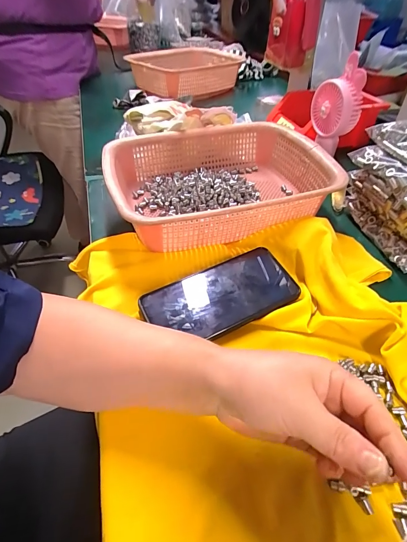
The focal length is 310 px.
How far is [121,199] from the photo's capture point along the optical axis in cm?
34.1

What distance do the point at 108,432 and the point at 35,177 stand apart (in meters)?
1.124

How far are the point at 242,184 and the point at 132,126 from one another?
10.14 inches

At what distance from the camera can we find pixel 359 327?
1.004ft

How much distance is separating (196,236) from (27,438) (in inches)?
14.16

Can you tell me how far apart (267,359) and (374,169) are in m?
0.314

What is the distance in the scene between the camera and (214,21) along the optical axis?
1482 mm

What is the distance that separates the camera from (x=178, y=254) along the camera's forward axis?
380 mm

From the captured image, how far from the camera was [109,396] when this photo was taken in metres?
0.236

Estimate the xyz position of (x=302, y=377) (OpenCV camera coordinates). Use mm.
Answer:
(62, 67, 198)

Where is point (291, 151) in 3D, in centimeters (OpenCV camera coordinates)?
(13.5, -18.4, 48.1)

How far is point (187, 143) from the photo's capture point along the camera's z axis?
49.2cm

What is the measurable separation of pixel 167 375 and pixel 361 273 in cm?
27.3

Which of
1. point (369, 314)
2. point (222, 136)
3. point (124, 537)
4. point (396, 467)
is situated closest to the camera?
point (396, 467)

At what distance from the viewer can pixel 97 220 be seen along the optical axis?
0.447 metres

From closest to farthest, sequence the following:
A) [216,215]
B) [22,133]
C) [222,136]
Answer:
[216,215]
[222,136]
[22,133]

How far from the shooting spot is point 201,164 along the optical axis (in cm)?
51.4

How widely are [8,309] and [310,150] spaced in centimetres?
41.6

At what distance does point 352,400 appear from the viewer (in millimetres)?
191

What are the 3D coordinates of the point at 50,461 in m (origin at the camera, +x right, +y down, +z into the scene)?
(-0.196, 0.243, 0.399)

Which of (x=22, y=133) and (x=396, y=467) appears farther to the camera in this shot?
(x=22, y=133)

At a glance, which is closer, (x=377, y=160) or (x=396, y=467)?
(x=396, y=467)

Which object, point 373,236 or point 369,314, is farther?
point 373,236
